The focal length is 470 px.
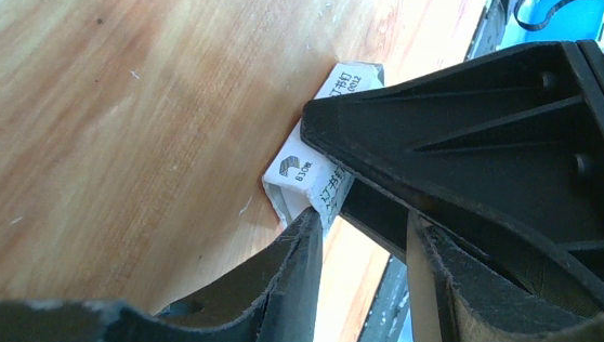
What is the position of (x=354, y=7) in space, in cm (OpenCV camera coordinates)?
(1.9, -5.9, 16.7)

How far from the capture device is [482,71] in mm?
133

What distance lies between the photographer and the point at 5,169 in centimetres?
7.8

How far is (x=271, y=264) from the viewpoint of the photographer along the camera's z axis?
9.9 cm

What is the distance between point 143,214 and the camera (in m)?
0.106

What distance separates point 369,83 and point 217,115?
0.216ft

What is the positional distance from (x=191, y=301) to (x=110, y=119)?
3.7 centimetres

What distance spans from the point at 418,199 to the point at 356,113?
0.035 meters

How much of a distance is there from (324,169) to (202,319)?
83 mm

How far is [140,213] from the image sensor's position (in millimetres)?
105

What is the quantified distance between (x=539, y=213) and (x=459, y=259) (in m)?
0.029

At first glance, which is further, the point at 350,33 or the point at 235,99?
the point at 350,33

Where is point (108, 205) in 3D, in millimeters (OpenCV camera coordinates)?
(-37, 7, 97)

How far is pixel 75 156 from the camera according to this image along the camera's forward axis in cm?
8.8

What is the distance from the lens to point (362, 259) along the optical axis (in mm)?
262

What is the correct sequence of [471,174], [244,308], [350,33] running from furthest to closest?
[350,33] → [471,174] → [244,308]

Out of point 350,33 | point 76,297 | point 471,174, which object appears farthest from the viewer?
point 350,33

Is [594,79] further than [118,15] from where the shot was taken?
Yes

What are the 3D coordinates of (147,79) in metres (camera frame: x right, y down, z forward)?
(-0.030, -0.018, 0.097)

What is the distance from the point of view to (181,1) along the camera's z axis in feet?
0.322

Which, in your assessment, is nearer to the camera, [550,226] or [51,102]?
[51,102]

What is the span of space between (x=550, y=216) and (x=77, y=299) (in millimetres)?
106

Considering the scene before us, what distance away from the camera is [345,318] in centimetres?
26.9
